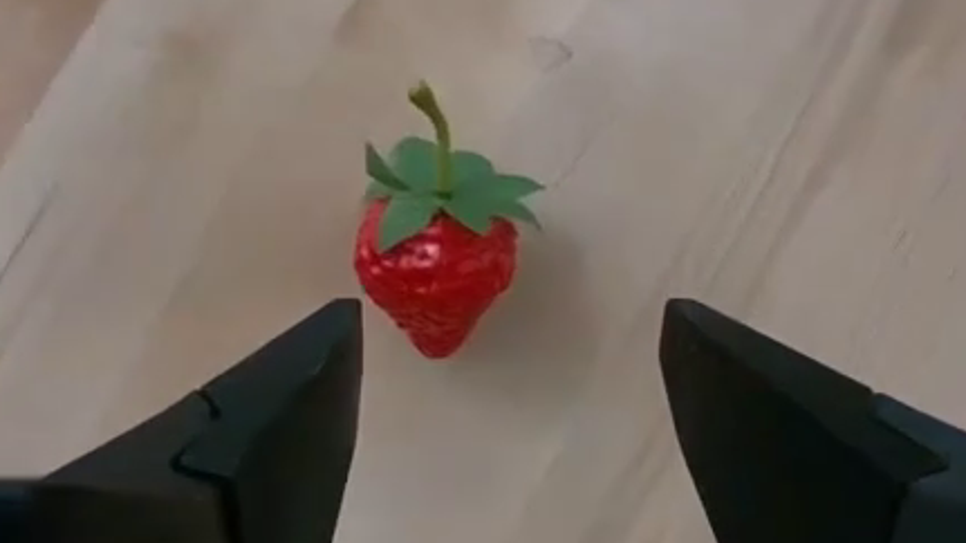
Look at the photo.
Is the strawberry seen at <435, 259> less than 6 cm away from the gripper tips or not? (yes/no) Yes.
